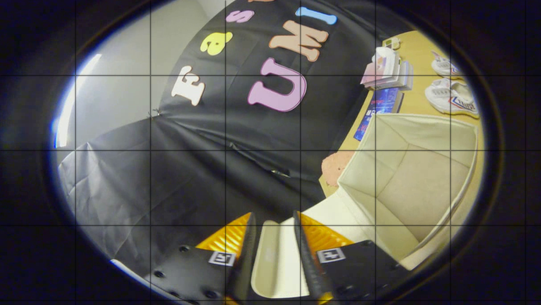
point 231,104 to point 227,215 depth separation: 24.7 centimeters
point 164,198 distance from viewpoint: 47.9 centimeters
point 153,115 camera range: 85.9 centimeters
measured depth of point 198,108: 84.7 centimeters
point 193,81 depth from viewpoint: 77.1 centimeters
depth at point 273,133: 86.6 centimeters
